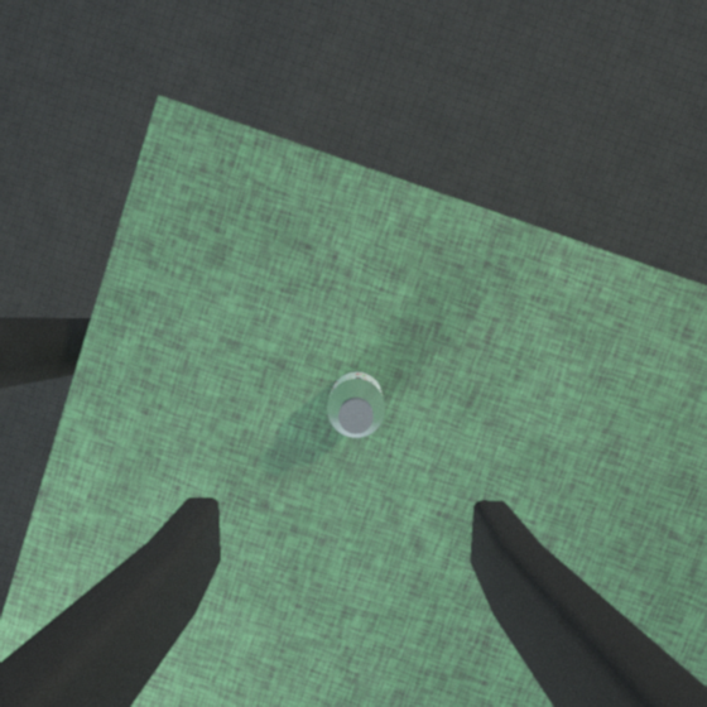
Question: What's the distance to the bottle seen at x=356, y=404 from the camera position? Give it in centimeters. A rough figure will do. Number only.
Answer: 39

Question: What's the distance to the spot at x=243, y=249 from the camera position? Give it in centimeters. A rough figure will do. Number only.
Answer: 50

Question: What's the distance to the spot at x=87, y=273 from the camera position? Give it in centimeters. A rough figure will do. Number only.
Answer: 133

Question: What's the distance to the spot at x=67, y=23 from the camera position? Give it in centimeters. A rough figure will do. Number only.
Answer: 128

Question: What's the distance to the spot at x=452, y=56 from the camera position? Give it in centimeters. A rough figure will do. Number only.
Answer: 127

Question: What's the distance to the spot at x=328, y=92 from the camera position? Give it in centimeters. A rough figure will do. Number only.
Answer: 128

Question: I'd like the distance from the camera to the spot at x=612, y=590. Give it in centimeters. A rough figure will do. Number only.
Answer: 52

